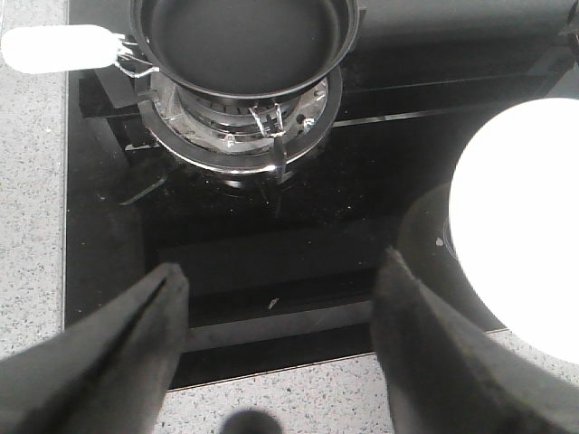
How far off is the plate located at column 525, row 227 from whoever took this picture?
Roughly 31.8 centimetres.
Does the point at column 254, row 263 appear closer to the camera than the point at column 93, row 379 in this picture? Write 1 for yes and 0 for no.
0
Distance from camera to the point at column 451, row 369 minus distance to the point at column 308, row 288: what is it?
Roughly -25.7 centimetres.
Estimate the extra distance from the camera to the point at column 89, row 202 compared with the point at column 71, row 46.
Roughly 6.2 centimetres.
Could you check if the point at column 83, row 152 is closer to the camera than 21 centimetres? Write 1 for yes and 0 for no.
0
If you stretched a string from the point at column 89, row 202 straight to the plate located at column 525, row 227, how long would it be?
Roughly 32.7 centimetres.
